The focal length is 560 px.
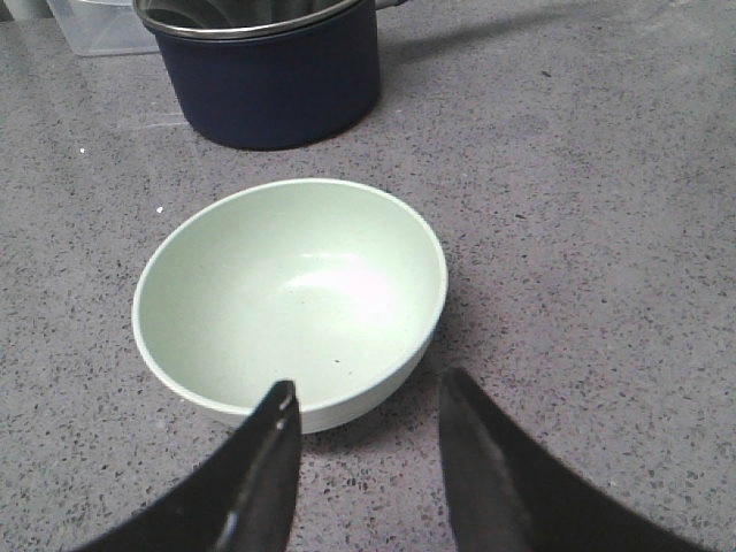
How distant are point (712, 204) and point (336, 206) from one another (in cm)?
22.3

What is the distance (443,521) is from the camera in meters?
0.225

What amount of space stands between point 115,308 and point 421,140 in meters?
0.230

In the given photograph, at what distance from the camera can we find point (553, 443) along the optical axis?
0.243m

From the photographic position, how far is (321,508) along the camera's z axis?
0.762 feet

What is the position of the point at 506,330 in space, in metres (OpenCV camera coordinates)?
(0.072, 0.034, 0.286)

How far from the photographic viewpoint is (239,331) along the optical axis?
0.293 m

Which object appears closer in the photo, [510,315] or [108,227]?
[510,315]

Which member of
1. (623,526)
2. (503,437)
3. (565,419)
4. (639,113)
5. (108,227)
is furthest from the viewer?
(639,113)

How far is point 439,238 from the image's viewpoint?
1.106 feet

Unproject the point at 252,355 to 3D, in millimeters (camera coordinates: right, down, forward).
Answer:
(-56, 47, 285)

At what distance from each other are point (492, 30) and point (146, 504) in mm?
466

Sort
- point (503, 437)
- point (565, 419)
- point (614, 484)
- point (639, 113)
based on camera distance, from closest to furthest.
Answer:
point (503, 437)
point (614, 484)
point (565, 419)
point (639, 113)

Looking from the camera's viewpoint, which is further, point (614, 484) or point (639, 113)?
point (639, 113)

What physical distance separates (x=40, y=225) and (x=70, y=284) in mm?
68

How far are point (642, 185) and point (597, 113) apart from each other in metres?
0.084

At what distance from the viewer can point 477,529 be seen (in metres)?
0.084

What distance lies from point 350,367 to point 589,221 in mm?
169

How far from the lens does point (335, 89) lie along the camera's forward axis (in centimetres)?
39.5

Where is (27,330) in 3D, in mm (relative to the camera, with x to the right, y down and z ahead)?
(-185, 37, 313)

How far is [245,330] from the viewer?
0.965 feet

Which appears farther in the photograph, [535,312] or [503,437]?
[535,312]

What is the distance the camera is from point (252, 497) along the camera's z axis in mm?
72
